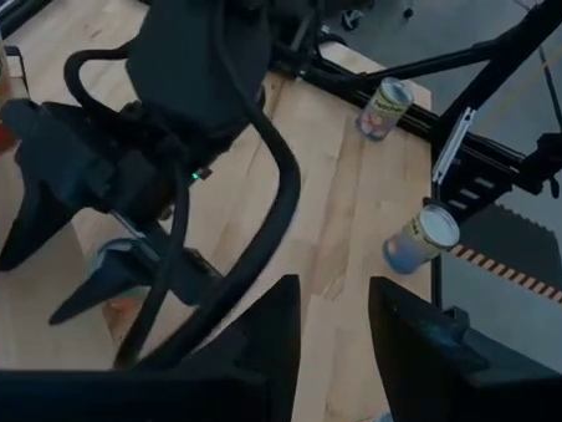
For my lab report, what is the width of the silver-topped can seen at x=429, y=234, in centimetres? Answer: About 6.3 centimetres, judging by the image.
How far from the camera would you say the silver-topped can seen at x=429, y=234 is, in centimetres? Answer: Its depth is about 56.6 centimetres.
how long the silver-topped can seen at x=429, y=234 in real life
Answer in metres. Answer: Maybe 0.118 metres.
